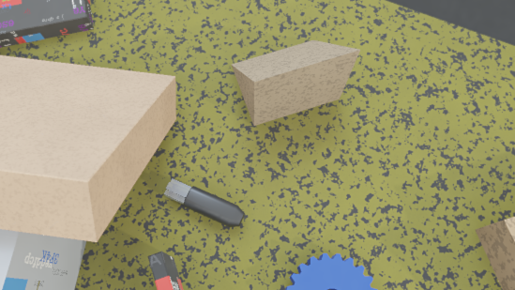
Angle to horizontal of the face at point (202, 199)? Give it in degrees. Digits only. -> 2
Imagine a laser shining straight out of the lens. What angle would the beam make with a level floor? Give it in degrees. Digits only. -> 68
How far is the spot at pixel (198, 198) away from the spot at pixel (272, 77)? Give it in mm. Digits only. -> 89
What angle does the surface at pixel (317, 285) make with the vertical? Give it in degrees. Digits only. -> 90
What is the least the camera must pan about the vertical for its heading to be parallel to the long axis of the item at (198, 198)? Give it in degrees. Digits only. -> 68
